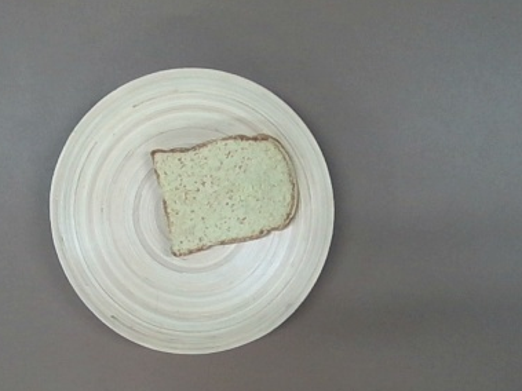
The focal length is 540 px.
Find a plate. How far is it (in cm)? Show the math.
Position in the image: (211, 300)
Opposite edges: (191, 69), (191, 353)
Apparent size = 353 - 69 = 284 px
Physical size ~ 30.1 cm
Distance = focal length * physical size / apparent size = 540 * 30.1 / 284 = 57.2 cm
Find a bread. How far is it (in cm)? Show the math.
Position in the image: (230, 190)
Opposite edges: (164, 204), (294, 176)
Apparent size = sqrt((294 - 164)**2 + (204 - 176)**2) = 133 px
Physical size ~ 14.2 cm
Distance = focal length * physical size / apparent size = 540 * 14.2 / 133 = 57.7 cm
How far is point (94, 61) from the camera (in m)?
0.580
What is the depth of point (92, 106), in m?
0.590
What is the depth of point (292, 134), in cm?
54.7
